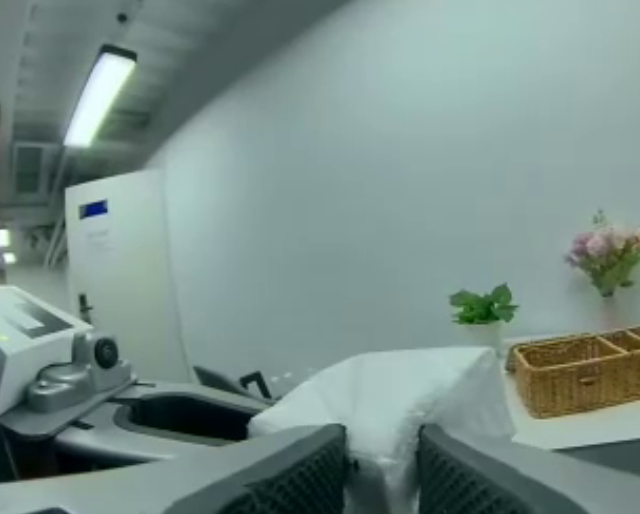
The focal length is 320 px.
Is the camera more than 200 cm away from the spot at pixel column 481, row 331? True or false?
False

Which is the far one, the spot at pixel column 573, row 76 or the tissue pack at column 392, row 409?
The spot at pixel column 573, row 76

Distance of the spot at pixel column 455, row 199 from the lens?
Approximately 0.978 m

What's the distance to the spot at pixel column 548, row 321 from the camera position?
Approximately 0.795 m

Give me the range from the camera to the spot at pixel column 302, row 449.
Approximately 0.085 m

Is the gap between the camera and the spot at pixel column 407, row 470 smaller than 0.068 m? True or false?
False

